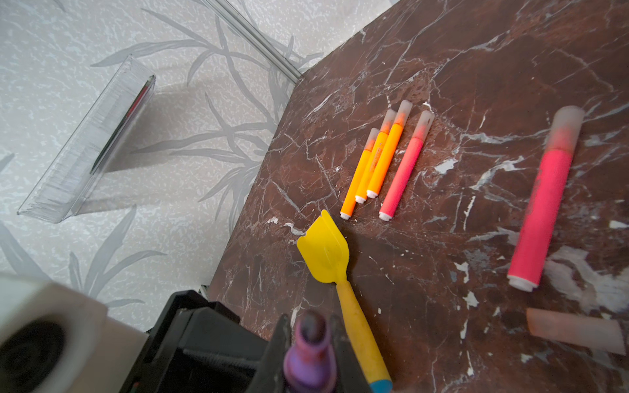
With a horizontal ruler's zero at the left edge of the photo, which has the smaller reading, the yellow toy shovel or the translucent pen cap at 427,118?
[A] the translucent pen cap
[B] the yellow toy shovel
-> [B]
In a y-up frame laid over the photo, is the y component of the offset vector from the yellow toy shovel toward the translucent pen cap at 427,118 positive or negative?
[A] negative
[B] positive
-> [B]
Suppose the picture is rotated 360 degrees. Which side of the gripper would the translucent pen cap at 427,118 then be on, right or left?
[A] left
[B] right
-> [B]
